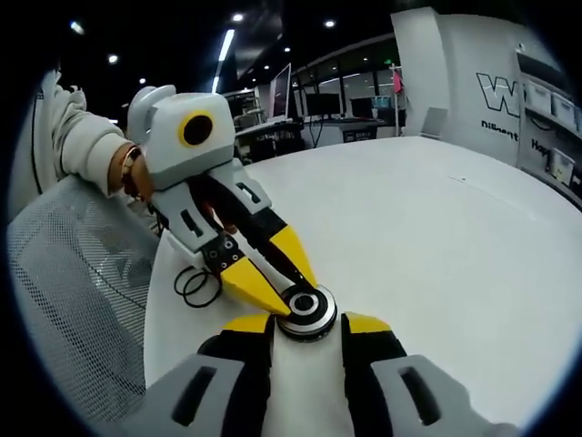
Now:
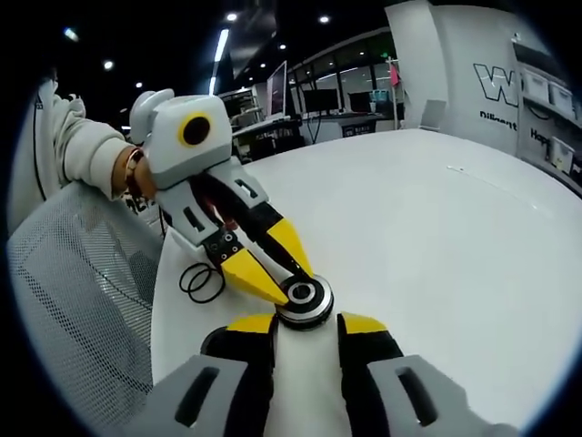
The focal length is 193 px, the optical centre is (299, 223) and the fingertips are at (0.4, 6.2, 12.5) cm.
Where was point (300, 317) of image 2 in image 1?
[302, 329]
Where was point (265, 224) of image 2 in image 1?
[267, 231]
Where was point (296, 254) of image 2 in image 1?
[300, 264]
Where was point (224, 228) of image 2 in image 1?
[223, 233]
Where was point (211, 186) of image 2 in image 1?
[211, 188]
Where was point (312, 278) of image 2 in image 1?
[315, 288]
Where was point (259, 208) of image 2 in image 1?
[262, 213]
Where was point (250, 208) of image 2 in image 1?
[252, 213]
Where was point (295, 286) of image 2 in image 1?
[297, 296]
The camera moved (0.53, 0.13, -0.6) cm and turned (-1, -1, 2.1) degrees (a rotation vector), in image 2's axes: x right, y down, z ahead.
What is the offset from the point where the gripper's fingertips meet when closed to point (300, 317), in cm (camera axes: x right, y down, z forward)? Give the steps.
Same point in image 1: (302, 329)
Lens distortion: too large to triangulate
Depth ≈ 11.6 cm
Right of the camera ≈ 0.1 cm
Down from the camera ≈ 6.1 cm
From the fingertips = (right, down, depth) − fingertips = (0.1, 6.1, 11.6) − (0.4, 6.2, 12.5) = (-0.3, -0.1, -0.9) cm
Between the fingers? yes
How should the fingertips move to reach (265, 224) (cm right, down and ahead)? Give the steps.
Same point in image 1: (267, 231)
Lens distortion: small
Corrected for the turn = (267, 231) rotated by (1, 1, -2.1) degrees = (271, 229)
Disparity in x = 271 − 265 = 6 px, too small to triangulate
Depth ≈ 14.3 cm
Right of the camera = (x − centre x) × depth / focal length = (265 − 299) × 14.3 / 193 = -2.5 cm
Down from the camera = (y − centre y) × depth / focal length = (224 − 223) × 14.3 / 193 = 0.1 cm
From the fingertips = (right, down, depth) − fingertips = (-2.5, 0.1, 14.3) − (0.4, 6.2, 12.5) = (-2.9, -6.1, 1.8) cm
Between the fingers? no
